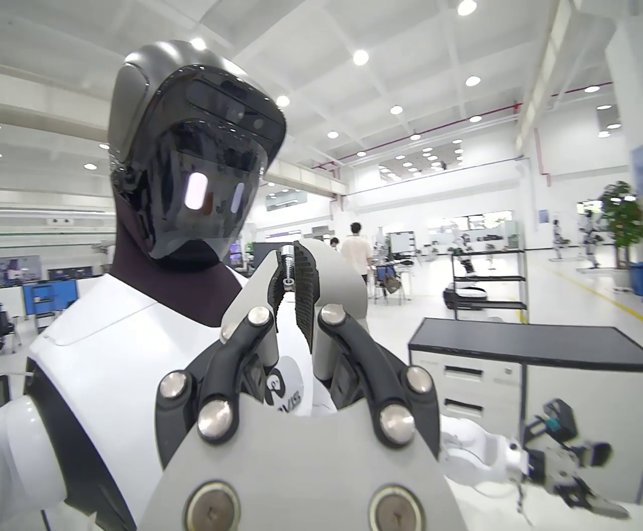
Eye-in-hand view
Depth check: which is nearer the camera, pixel 42,249 or pixel 162,31? Reply in plain English.
Pixel 162,31.
Does pixel 288,228 sit beyond the 1600 cm mark from the camera?
no
Depth reading at pixel 189,321? (in centimeters) Reply in plain English.
Depth: 25 cm.
Depth reading at pixel 434,253? (in centimeters) Reply in plain English.
Approximately 551 cm.
Tell me if pixel 476,27 is farther away than pixel 547,136.
no
